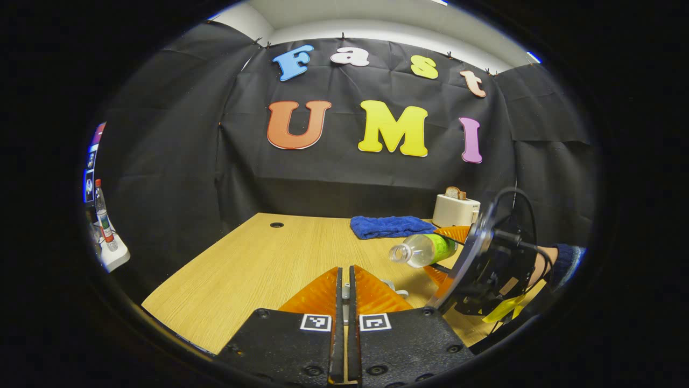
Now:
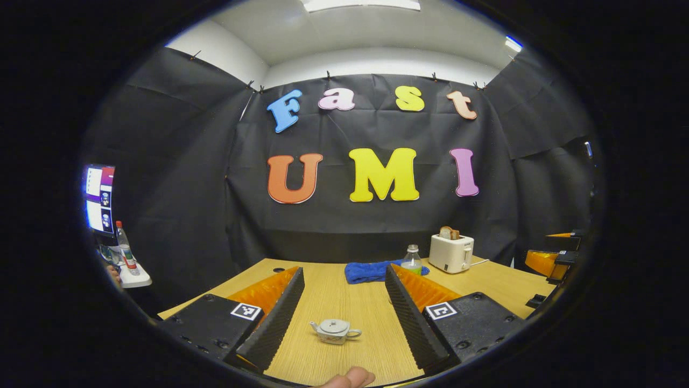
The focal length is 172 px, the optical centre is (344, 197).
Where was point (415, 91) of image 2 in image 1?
[430, 62]
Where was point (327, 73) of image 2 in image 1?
[342, 34]
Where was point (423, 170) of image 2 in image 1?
[432, 131]
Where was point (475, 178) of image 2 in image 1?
[479, 147]
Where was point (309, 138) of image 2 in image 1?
[318, 87]
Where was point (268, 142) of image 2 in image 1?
[271, 90]
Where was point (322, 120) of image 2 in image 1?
[333, 72]
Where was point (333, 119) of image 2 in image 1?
[345, 72]
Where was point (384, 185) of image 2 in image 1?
[394, 138]
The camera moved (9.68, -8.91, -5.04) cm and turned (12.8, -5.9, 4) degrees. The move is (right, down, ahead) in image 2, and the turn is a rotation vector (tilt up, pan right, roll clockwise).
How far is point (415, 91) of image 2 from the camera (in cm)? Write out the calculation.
Match in image 1: (430, 62)
Lens distortion: too large to triangulate
Depth ≈ 87.2 cm
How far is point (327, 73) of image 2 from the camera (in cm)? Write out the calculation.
Match in image 1: (342, 34)
Lens distortion: too large to triangulate
Depth ≈ 100.4 cm
